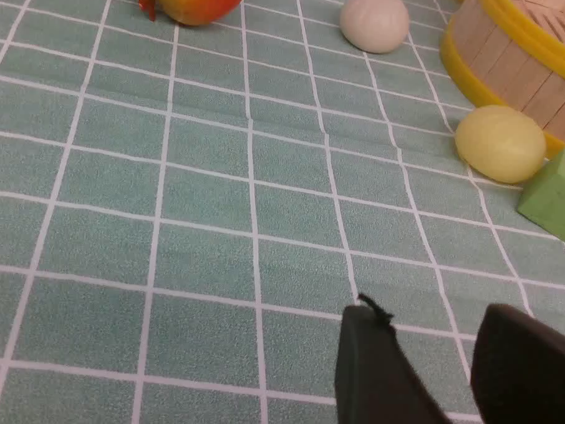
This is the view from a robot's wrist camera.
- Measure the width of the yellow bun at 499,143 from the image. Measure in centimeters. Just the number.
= 5.2
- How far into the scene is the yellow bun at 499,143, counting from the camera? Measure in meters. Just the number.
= 0.333
